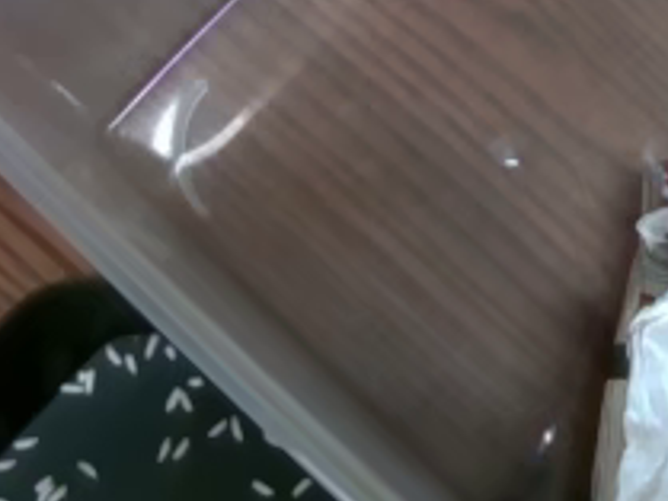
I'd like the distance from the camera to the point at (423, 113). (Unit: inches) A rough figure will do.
12 in
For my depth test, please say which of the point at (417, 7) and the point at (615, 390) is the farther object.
the point at (417, 7)
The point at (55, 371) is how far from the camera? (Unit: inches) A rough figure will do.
12 in
